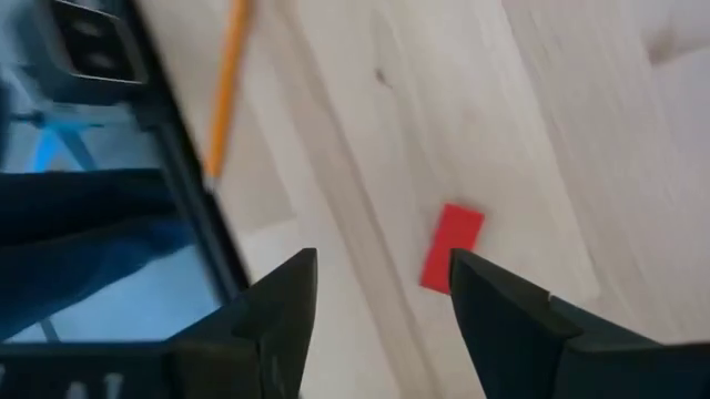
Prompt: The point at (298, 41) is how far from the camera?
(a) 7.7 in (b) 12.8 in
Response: (a) 7.7 in

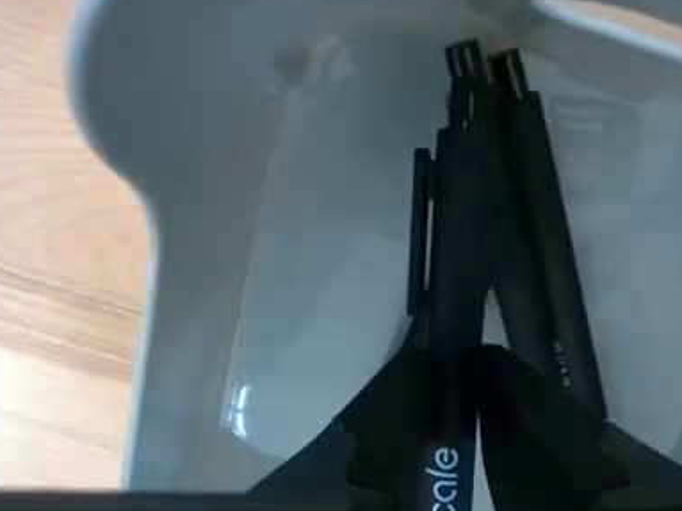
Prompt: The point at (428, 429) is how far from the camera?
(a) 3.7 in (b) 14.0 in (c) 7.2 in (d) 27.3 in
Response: (a) 3.7 in

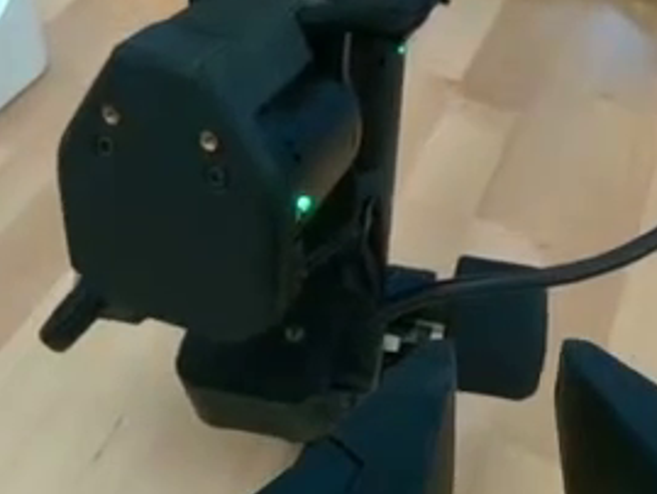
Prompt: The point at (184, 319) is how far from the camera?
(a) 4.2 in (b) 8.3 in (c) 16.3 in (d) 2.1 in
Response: (b) 8.3 in

